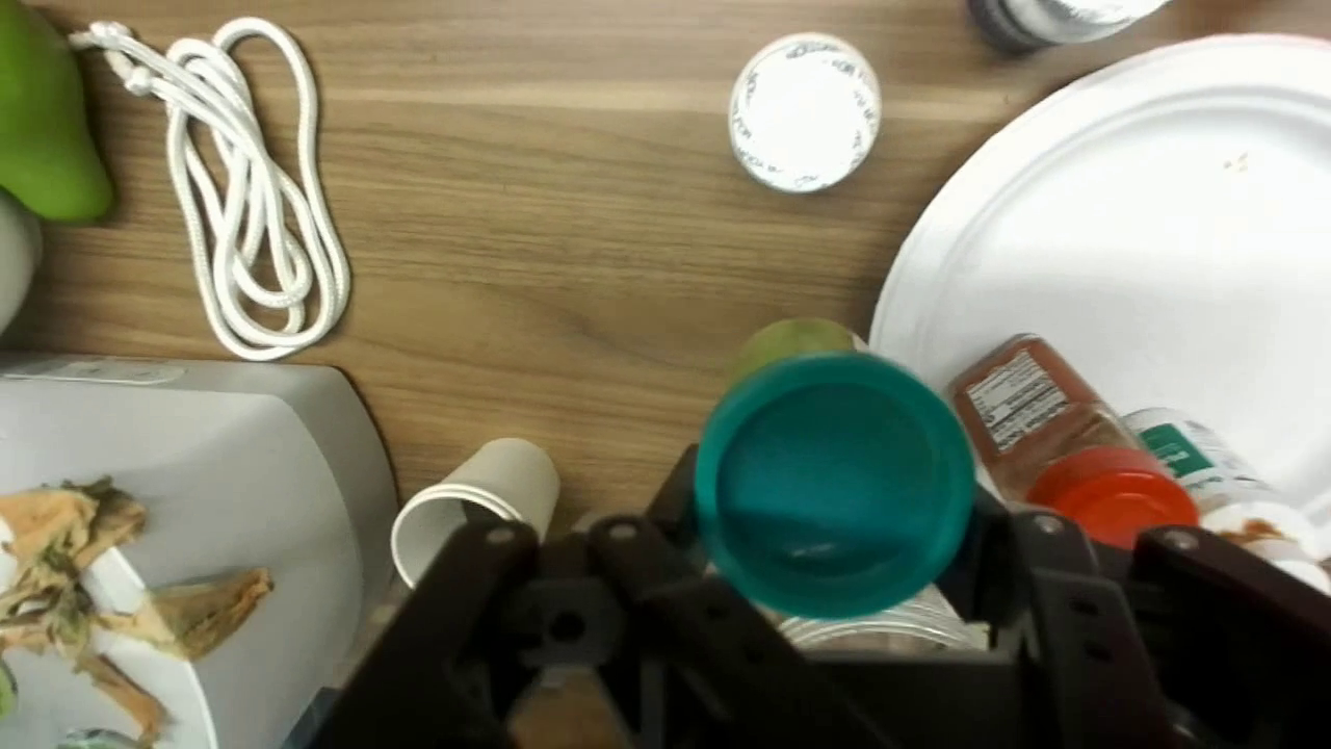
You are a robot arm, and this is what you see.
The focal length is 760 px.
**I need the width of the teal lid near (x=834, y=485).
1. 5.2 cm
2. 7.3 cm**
1.

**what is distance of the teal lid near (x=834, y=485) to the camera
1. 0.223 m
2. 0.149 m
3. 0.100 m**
2.

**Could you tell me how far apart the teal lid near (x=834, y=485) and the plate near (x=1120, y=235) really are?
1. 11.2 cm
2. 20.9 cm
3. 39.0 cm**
2.

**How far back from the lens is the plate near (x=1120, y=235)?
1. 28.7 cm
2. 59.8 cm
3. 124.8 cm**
1.

